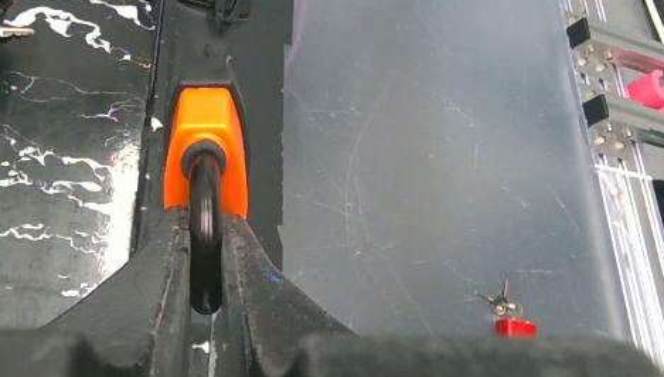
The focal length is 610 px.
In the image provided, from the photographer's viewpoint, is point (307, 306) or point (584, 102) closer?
point (307, 306)

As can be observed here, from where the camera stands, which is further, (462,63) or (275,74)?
(462,63)

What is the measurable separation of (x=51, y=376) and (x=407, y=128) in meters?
0.60

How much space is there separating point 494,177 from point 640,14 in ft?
7.02

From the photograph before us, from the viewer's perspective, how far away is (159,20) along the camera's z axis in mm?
511

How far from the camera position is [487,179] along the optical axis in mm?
649

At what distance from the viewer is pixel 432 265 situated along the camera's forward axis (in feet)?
1.89

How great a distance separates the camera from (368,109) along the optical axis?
600 mm

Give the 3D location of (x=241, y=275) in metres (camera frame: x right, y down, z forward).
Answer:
(-0.015, 0.014, 0.100)

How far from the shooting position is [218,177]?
13.5 cm

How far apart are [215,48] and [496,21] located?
1.209 ft

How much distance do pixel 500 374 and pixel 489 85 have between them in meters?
0.70

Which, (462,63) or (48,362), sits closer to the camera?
(48,362)

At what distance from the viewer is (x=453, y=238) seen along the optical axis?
0.60 metres

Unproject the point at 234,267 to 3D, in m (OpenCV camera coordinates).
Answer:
(-0.017, 0.013, 0.104)

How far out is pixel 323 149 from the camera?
1.826ft

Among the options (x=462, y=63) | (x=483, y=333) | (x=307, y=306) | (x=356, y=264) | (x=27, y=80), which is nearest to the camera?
(x=307, y=306)

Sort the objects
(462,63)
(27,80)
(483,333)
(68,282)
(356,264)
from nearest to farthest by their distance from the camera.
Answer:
(68,282), (27,80), (356,264), (483,333), (462,63)

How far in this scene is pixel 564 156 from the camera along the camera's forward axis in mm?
721

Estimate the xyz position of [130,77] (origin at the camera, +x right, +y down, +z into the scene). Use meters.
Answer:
(-0.165, -0.091, 0.480)

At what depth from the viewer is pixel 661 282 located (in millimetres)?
730

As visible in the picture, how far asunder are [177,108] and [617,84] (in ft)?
2.52

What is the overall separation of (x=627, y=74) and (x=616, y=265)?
0.896 feet
